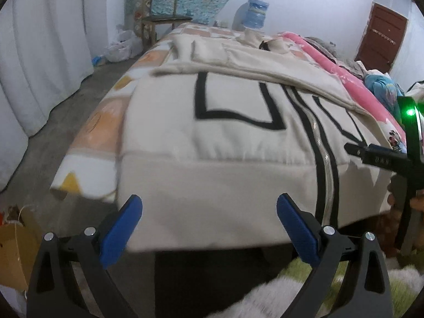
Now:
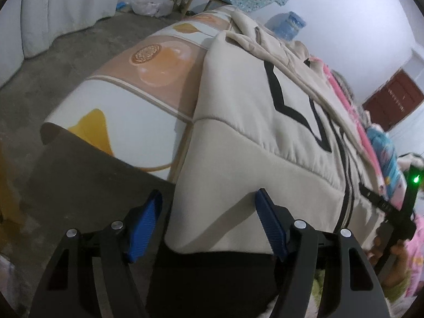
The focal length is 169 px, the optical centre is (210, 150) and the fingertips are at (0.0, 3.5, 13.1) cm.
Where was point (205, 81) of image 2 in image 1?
[124, 127]
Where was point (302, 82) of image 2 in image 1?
[247, 72]
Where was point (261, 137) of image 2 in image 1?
[176, 152]
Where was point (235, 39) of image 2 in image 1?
[161, 71]
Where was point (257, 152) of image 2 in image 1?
[171, 167]
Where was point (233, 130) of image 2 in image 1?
[142, 158]
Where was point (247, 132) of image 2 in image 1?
[158, 154]
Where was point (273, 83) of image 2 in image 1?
[199, 93]
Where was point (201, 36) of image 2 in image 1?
[133, 84]
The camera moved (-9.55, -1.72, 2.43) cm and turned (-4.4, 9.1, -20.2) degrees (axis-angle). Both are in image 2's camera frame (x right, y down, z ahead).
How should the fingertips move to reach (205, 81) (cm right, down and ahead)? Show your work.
In image 1: (124, 127)
Lens distortion: too large to triangulate
Depth by eye ≈ 12.5 cm
Right of the camera ≈ -0.4 cm
Down from the camera ≈ -5.4 cm
From the fingertips = (right, down, depth) - fingertips = (-0.4, -5.4, 12.5) - (0.0, 3.5, 13.1) = (-0.4, -8.9, -0.6) cm
If I closed now, would that point be between the fingertips? no
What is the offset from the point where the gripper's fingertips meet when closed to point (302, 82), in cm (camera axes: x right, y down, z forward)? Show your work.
In image 1: (247, 72)
Lens distortion: too large to triangulate
Depth by eye ≈ 26.3 cm
Right of the camera ≈ 17.1 cm
Down from the camera ≈ -12.5 cm
From the fingertips = (right, down, depth) - fingertips = (17.1, -12.5, 26.3) - (0.0, 3.5, 13.1) = (17.1, -16.0, 13.2) cm
If I closed now, would that point be between the fingertips? no
